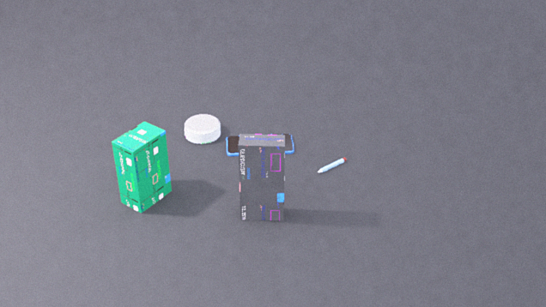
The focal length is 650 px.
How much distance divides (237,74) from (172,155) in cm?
41.4

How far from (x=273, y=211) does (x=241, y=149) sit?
0.16 metres

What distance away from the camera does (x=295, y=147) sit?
1.52 meters

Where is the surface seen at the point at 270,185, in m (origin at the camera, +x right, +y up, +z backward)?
(-0.004, -0.062, -1.262)

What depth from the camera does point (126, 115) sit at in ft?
5.36

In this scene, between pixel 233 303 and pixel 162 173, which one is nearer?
pixel 233 303

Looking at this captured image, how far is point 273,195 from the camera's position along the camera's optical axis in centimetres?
127.5

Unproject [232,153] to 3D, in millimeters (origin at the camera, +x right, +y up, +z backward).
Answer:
(-93, -1, -1488)

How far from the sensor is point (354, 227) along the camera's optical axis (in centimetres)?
130.0

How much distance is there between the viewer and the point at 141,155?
126.2cm

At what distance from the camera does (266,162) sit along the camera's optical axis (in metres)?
1.23

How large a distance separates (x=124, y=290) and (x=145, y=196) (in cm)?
22.4

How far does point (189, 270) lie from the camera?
1.20 m

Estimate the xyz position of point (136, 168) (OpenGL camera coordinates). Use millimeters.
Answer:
(-267, -29, -1263)

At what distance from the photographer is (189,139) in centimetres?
153.3

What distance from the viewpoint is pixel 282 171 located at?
4.071ft

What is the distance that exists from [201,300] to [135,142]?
335mm

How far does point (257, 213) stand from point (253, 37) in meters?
0.85

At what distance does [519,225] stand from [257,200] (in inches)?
20.32
